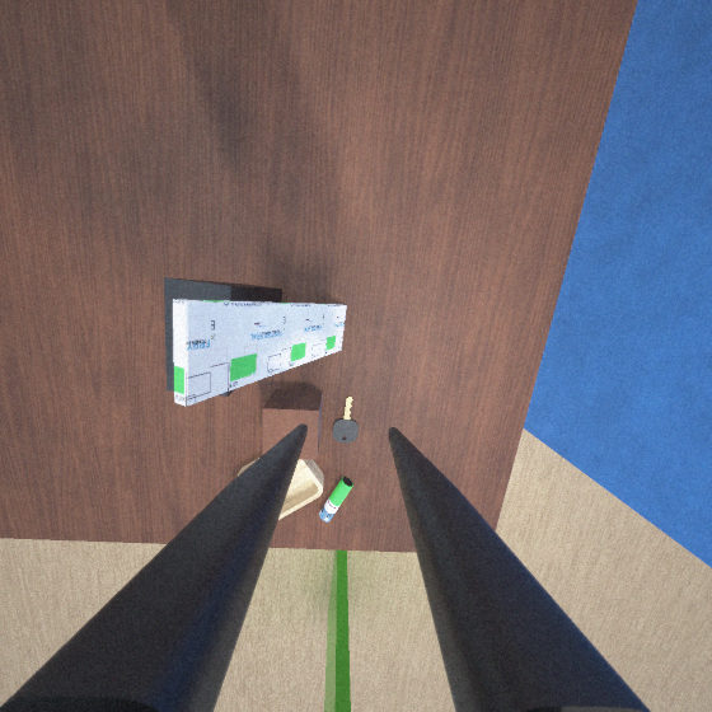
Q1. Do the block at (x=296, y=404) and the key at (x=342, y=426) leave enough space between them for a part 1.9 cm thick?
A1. nope

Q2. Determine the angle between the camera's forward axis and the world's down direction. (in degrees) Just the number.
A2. 14

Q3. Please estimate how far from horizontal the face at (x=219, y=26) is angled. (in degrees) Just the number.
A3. 0

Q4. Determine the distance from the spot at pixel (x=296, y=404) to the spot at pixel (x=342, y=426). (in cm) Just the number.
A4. 6.5

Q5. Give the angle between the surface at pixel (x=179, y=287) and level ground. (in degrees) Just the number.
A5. 0

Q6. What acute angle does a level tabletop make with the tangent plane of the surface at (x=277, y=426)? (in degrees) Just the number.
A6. 0

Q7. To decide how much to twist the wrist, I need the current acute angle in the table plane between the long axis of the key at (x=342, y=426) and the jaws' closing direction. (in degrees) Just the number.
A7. 85

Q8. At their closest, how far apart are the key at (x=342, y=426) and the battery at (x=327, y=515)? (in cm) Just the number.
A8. 4.1

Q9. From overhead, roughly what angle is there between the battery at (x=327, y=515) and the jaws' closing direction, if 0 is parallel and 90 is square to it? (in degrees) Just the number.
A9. 62

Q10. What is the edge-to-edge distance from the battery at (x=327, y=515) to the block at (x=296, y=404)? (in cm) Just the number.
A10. 5.5

